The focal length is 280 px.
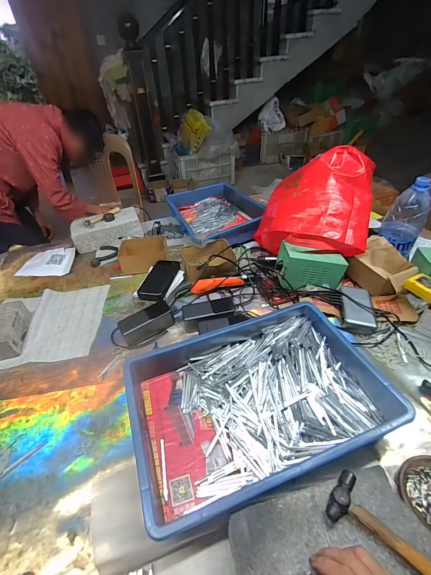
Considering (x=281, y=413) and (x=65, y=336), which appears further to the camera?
(x=65, y=336)

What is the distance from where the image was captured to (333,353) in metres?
0.594

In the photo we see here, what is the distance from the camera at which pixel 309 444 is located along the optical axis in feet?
1.536

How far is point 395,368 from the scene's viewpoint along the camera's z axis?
1.985 ft

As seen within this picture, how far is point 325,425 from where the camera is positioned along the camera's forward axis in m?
0.485

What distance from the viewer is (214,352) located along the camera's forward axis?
61.2 cm

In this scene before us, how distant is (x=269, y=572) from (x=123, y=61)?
8.789ft

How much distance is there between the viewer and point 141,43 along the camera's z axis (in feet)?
7.016

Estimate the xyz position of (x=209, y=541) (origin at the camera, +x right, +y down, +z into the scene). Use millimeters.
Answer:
(-9, 358, 397)

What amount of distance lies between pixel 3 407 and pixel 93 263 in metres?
0.503

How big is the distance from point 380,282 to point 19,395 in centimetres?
88.4

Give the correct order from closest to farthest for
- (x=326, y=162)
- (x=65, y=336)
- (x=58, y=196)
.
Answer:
1. (x=65, y=336)
2. (x=326, y=162)
3. (x=58, y=196)

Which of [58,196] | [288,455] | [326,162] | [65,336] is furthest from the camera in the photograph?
[58,196]

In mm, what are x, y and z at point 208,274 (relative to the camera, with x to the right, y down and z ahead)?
(-21, -38, 812)

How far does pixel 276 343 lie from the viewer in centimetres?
60.0

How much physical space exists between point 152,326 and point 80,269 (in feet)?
1.350

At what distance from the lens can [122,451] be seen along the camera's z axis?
0.492 meters

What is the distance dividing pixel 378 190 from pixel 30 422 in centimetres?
209.9

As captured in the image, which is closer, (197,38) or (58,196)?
(58,196)

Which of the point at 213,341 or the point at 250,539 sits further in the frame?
the point at 213,341

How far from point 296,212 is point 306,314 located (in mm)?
301

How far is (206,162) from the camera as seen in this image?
2.364 meters

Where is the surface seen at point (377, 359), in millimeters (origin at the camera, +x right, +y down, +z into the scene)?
(349, 155, 618)
